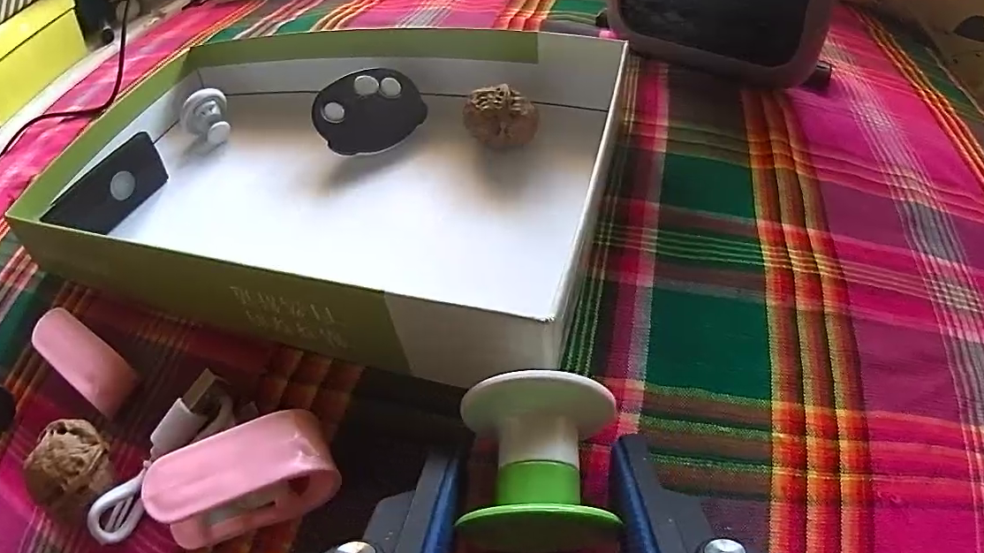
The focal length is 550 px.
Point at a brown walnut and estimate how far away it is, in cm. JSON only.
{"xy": [502, 117], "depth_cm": 18.8}
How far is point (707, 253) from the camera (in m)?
0.174
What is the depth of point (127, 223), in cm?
19.2
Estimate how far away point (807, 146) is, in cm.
21.8
